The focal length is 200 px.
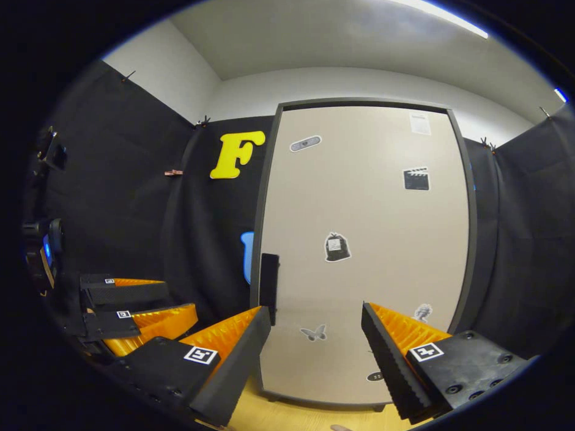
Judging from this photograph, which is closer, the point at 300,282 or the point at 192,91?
the point at 300,282

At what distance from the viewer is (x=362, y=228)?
0.912 feet

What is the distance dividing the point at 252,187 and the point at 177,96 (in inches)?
41.73

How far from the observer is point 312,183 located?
1.035ft

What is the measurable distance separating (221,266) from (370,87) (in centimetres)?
150.0

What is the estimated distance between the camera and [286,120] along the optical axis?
1.182ft

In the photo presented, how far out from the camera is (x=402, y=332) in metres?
0.080

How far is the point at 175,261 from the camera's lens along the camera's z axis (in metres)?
0.939

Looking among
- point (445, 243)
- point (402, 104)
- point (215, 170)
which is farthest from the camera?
point (215, 170)

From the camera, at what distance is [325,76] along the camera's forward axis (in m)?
1.095

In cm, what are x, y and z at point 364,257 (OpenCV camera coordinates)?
(11.4, 7.2, 26.9)

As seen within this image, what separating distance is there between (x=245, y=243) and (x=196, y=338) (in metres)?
0.813

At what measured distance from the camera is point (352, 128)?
1.026ft

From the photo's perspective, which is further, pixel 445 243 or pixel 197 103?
pixel 197 103

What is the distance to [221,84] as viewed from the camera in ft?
4.580

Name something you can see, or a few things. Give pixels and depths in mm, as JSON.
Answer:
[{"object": "handle", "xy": [269, 280], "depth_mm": 300}, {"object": "cabinet", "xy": [366, 250], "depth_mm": 270}]

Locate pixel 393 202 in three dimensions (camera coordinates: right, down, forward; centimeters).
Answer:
(16.2, -2.4, 26.9)

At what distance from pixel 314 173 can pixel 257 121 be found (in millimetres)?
947
